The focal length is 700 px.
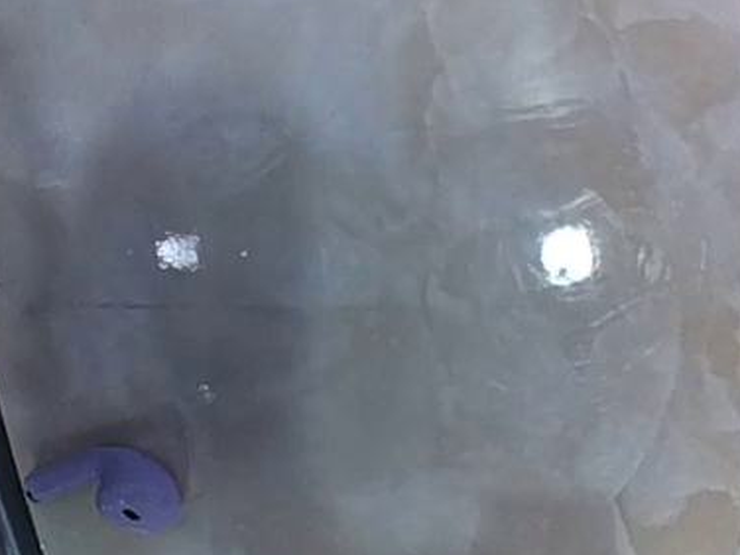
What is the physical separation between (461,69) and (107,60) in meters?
0.066

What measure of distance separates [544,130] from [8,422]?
0.389 ft

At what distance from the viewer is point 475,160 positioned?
120mm

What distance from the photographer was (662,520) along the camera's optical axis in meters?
0.123

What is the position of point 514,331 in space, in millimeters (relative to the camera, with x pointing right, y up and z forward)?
(26, -10, 122)

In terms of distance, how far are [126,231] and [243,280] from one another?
0.079 ft

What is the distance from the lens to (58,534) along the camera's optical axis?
12.8 centimetres

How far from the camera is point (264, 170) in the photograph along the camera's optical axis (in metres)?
0.122

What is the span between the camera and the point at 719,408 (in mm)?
121

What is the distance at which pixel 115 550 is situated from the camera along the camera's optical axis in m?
0.128

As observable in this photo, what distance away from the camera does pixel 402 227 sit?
0.121 m

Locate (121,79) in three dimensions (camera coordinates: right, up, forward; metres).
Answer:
(-0.047, 0.037, 0.122)

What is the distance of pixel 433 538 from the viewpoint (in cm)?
12.5

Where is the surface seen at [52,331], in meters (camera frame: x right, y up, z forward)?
(-0.062, -0.010, 0.125)

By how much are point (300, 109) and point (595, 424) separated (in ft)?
0.258

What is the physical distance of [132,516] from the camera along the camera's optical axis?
117mm

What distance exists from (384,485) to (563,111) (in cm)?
7.5
